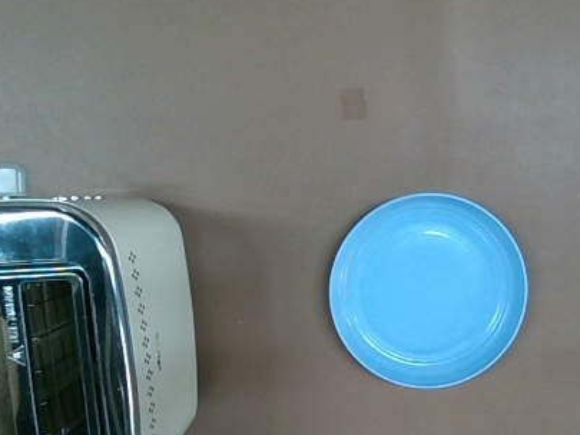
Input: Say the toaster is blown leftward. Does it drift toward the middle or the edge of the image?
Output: the edge
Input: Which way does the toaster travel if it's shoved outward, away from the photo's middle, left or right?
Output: left
